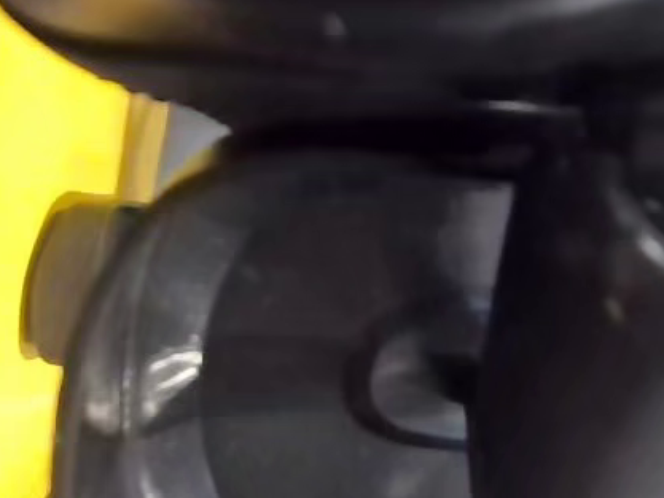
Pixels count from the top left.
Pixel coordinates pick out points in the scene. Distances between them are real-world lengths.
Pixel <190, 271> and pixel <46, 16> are 3.6 cm apart.
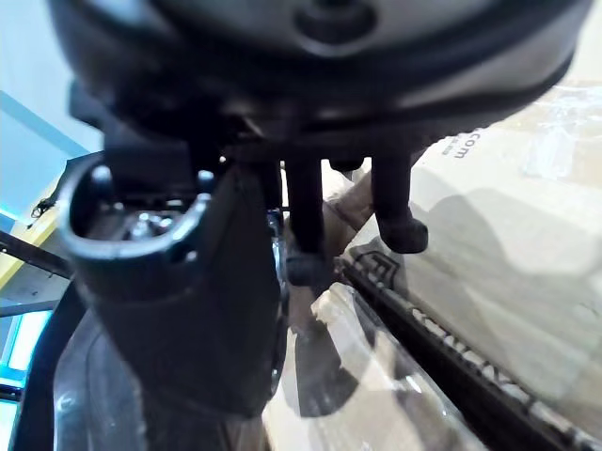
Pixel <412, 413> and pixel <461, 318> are 3.6 cm apart.
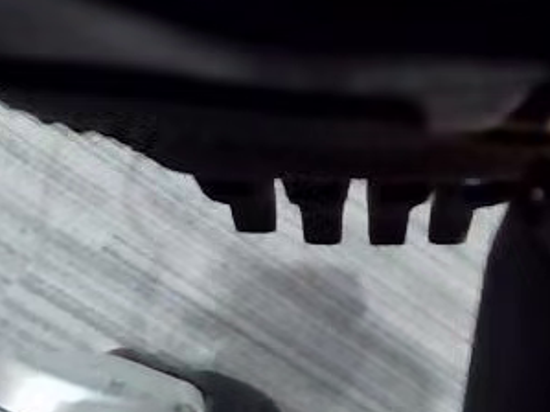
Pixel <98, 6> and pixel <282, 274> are 51.0 cm apart.
